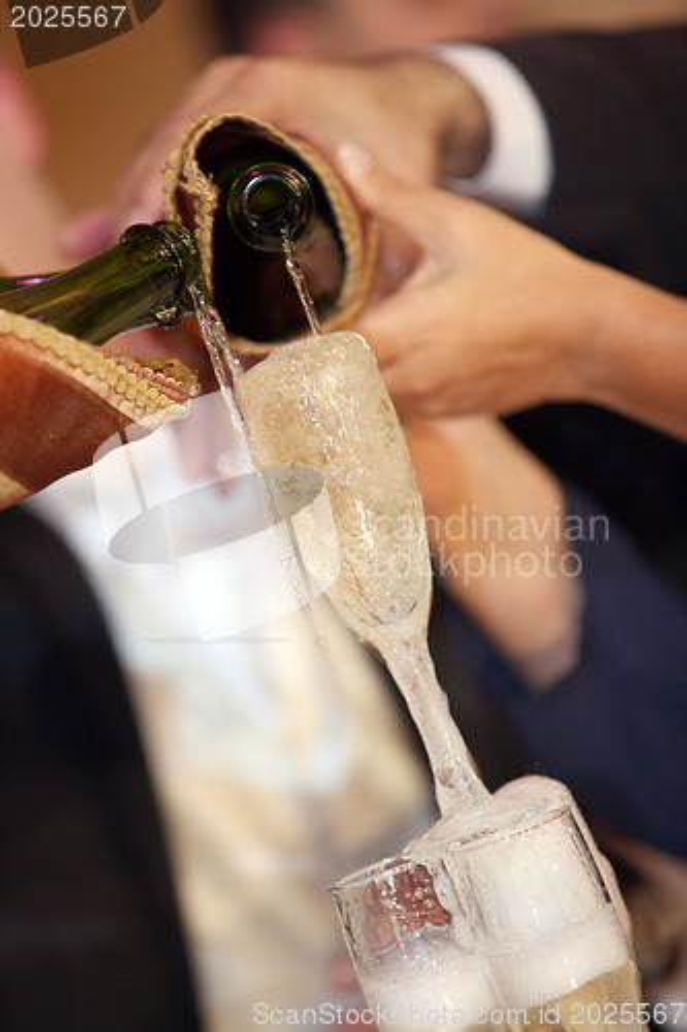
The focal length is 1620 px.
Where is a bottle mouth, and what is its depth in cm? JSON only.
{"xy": [271, 205], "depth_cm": 50.9}
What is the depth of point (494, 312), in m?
0.67
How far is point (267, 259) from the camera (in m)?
0.53
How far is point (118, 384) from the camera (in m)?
0.45
